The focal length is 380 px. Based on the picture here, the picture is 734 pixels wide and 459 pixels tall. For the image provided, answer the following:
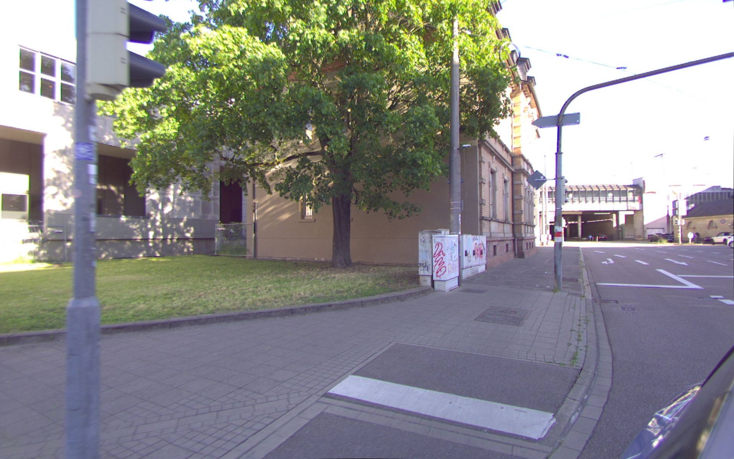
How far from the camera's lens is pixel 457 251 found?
10.4 metres

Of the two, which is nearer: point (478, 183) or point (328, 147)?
point (328, 147)

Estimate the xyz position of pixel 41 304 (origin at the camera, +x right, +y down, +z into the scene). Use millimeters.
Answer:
(-6364, 1507, 7527)

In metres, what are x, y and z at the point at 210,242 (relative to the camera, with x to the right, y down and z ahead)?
(-11.02, 1.19, 27.62)

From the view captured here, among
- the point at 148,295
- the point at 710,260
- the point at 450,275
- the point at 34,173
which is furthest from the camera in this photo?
the point at 34,173

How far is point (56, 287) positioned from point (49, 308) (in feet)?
10.0

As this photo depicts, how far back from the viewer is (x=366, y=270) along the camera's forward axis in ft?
43.2

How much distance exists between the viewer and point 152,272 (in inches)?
499

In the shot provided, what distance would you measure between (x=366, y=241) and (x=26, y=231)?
1984cm

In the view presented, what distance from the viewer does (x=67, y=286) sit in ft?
31.7

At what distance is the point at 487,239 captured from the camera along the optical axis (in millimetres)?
15529

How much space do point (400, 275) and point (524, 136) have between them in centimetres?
1605

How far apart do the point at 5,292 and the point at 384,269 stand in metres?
10.2

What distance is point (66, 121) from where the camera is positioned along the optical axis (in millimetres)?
19966

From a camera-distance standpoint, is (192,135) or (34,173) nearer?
(192,135)

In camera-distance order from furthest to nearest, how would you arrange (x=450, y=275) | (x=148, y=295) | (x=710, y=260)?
(x=710, y=260) → (x=450, y=275) → (x=148, y=295)

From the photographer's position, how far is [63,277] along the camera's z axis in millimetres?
11600

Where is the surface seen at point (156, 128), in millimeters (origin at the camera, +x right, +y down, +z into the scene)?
(-5993, -2704, 11050)

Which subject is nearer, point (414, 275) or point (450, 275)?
point (450, 275)

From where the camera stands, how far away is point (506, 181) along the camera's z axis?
21.4 meters

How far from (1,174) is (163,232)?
853 centimetres

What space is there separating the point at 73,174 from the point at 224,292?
17264 mm

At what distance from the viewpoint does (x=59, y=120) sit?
64.6 feet
